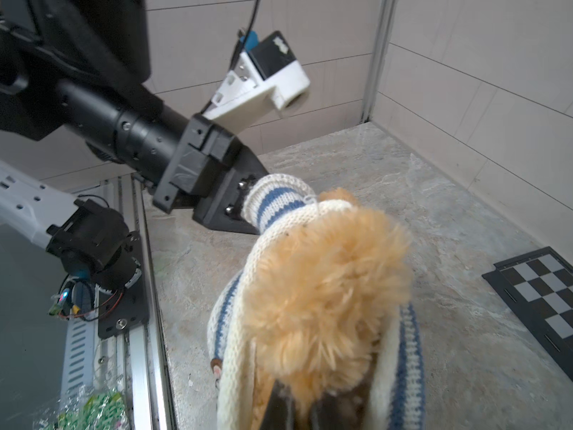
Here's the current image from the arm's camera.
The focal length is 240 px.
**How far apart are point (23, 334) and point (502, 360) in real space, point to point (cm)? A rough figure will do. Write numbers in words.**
Seventy-five centimetres.

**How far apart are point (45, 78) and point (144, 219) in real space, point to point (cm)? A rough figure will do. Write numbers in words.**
Forty-two centimetres.

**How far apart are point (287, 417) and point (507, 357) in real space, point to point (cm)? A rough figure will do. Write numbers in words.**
Forty-six centimetres.

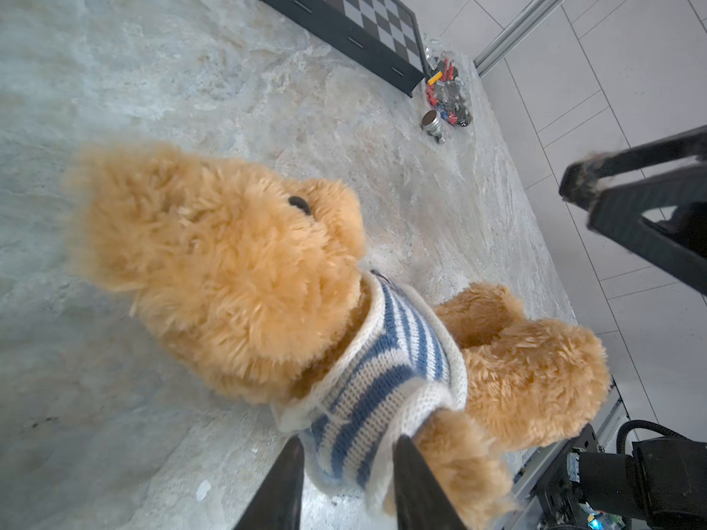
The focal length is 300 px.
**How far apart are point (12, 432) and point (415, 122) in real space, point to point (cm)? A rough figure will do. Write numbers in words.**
Fifty centimetres.

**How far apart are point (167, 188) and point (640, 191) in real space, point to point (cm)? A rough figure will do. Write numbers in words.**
Seventeen centimetres.

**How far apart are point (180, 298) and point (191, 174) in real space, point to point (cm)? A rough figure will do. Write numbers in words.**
Four centimetres.

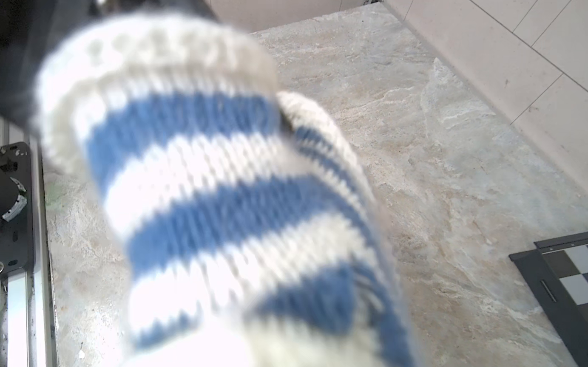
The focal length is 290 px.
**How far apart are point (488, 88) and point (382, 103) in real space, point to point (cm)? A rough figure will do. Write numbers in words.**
Twenty centimetres.

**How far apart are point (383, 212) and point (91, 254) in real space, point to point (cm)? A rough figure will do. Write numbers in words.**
Thirty-nine centimetres.

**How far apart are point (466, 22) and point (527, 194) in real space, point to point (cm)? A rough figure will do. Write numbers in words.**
Thirty-two centimetres.

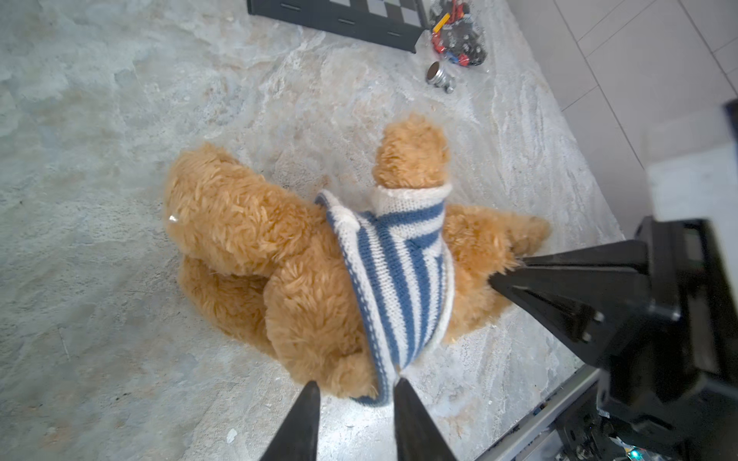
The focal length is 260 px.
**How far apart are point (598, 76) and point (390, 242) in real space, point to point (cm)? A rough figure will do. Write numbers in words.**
Sixty-nine centimetres.

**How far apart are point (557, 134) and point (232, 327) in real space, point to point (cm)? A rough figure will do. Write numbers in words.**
Sixty-four centimetres.

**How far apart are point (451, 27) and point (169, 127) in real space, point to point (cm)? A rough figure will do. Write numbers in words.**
Forty-five centimetres.

